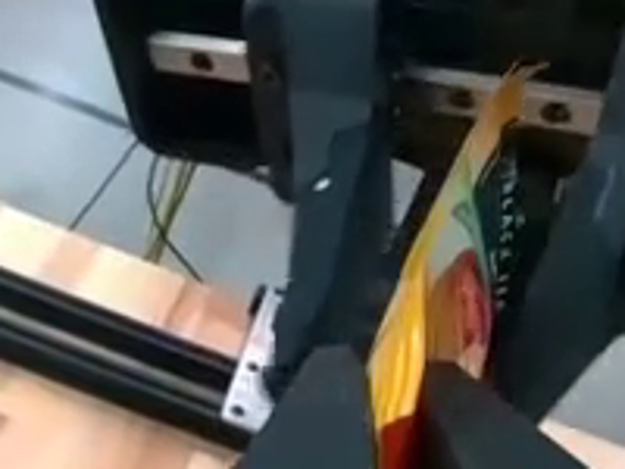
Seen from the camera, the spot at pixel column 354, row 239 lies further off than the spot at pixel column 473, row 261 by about four centimetres.
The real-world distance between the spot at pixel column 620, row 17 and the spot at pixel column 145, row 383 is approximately fifty-four centimetres.
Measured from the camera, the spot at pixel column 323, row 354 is eleven centimetres away.
